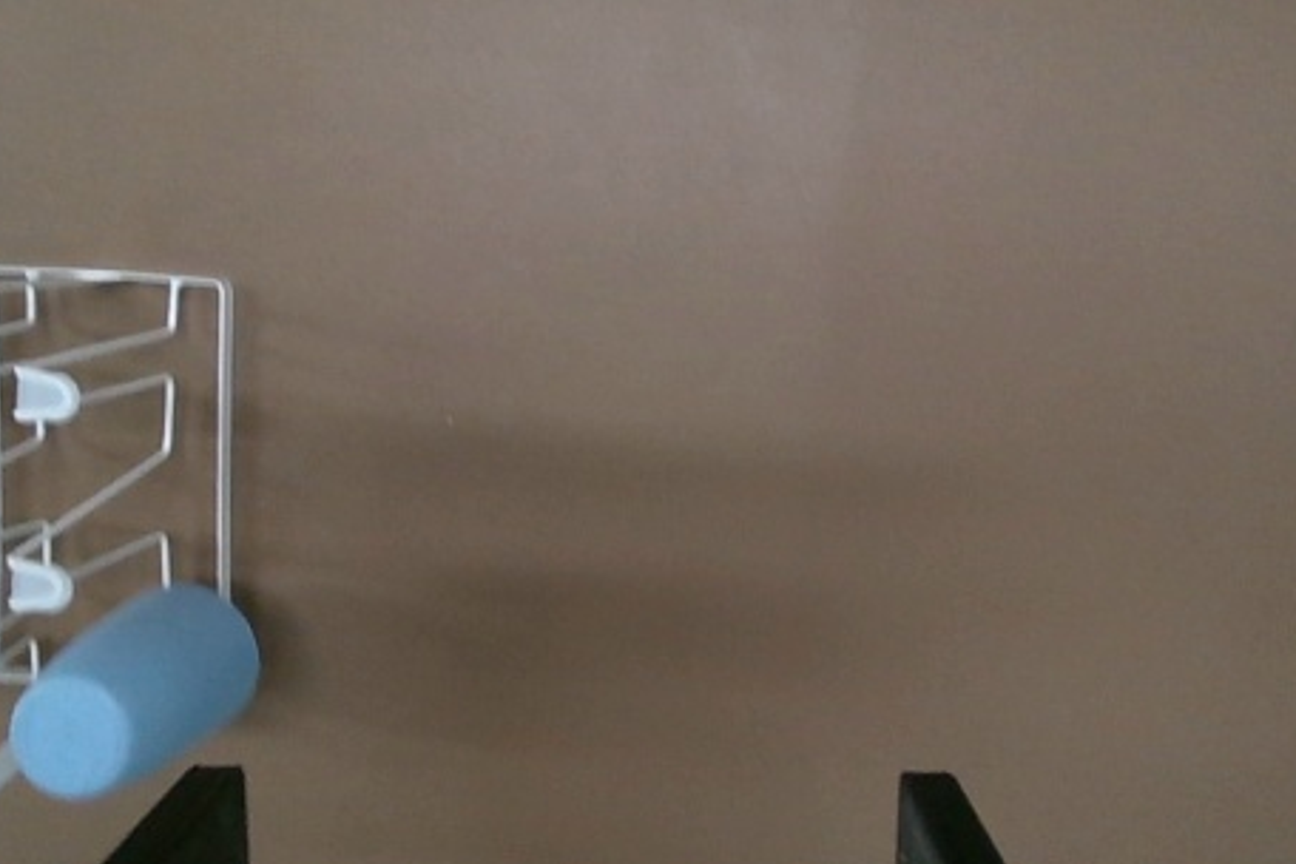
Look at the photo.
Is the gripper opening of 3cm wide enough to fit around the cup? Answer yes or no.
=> No
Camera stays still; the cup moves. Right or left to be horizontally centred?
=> Right
